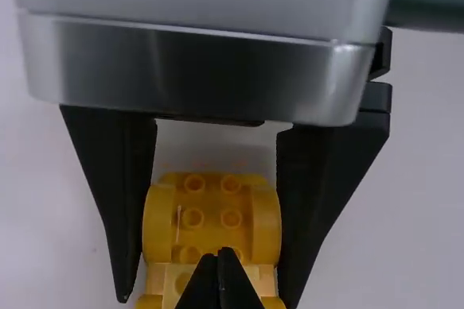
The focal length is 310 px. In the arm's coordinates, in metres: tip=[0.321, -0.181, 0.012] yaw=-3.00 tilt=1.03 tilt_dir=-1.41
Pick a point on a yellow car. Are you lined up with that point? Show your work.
Yellow car: pixel (210, 218)
Spot straight below the gripper: (220, 296)
Offset right in the picture: about -0.003 m
Offset up in the picture: about 0.024 m
Picture right, in the arm's axes = (cos(yaw), sin(yaw)) = (cos(-3.00), sin(-3.00)) = (-0.990, -0.141)
Picture up, in the arm's axes = (-sin(yaw), cos(yaw)) = (0.141, -0.990)
Move = offset right * picture right + offset up * picture up = -0.003 * (-0.990, -0.141) + 0.024 * (0.141, -0.990) = (0.006, -0.023) m
Target = tip + move = (0.321, -0.181) + (0.006, -0.023) = (0.327, -0.204) m
Distance to move = sqrt(0.006^2 + (-0.023)^2) = 0.024 m
Lined up (within 0.02 m)? 0.024 >= 0.02, so no
